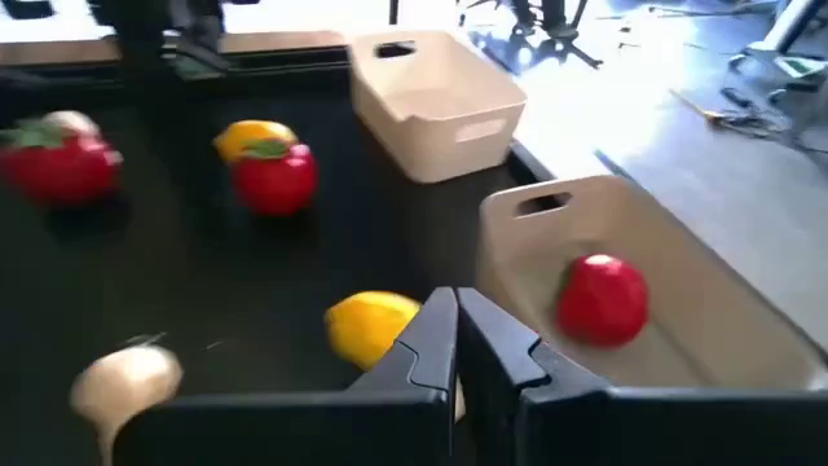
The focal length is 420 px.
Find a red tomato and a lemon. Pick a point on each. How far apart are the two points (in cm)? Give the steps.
Red tomato: at (602, 302), depth ≈ 27.8 cm
Lemon: at (366, 321), depth ≈ 26.7 cm
Offset across the image ≈ 15.5 cm
Depth offset = 27.8 − 26.7 = 1.1 cm
Straight-line distance = √(offset across the image² + depth offset²) = √(15.5² + 1.1²) = 15.5 cm
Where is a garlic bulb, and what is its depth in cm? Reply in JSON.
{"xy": [131, 381], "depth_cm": 23.3}
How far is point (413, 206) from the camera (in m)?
0.413
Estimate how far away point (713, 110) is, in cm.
253.0
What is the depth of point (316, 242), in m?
0.366
